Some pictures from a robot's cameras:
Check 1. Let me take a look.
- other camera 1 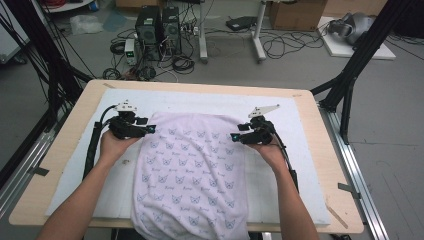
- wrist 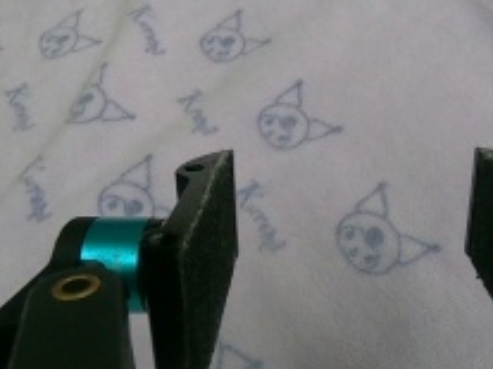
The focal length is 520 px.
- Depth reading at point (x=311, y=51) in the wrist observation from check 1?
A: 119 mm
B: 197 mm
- B
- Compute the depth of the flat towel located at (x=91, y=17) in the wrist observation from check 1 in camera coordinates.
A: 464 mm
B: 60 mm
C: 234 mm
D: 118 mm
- C
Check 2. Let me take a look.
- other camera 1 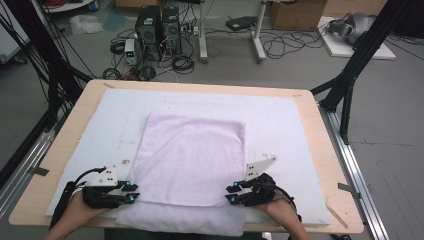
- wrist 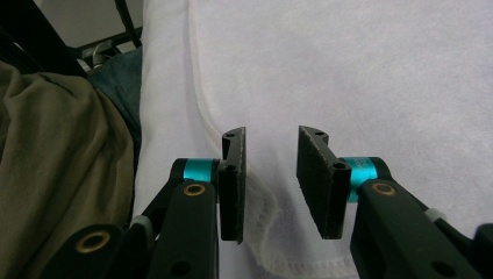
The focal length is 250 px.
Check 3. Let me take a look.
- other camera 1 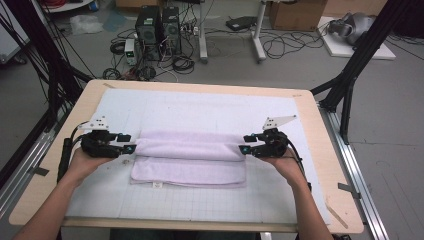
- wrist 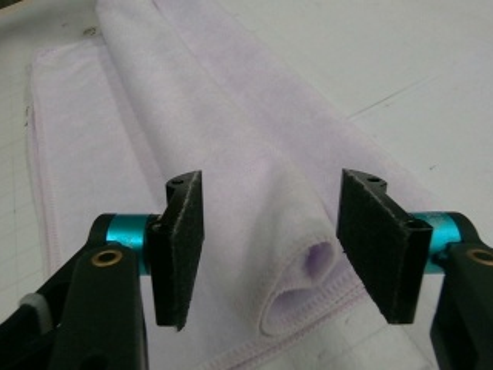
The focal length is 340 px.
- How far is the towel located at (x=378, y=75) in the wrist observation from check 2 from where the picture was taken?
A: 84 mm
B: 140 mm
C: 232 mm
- B
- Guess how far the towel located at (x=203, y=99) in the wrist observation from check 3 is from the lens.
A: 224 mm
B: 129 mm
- A
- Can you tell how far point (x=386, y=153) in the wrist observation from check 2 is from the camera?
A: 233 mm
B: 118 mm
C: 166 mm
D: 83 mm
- B
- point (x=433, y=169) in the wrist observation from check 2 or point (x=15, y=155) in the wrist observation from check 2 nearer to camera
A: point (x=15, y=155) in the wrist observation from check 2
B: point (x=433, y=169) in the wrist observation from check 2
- B
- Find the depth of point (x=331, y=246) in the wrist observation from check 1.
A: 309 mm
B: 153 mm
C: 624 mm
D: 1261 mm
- B
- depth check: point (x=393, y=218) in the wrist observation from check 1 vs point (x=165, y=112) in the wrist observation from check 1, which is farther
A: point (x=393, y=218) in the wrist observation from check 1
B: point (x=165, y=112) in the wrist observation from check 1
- B
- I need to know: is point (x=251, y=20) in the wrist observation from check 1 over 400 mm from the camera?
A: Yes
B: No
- B
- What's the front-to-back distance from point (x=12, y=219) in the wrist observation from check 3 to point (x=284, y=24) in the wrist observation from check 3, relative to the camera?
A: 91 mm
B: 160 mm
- A
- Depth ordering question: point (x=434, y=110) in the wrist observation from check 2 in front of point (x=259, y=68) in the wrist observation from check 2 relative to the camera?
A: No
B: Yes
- B
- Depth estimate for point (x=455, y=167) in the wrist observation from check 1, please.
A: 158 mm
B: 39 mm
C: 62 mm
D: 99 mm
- A
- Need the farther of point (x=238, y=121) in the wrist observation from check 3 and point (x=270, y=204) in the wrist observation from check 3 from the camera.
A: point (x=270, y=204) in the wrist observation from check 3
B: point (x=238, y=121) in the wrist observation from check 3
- B
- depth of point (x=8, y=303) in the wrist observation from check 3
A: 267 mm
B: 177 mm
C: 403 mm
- B
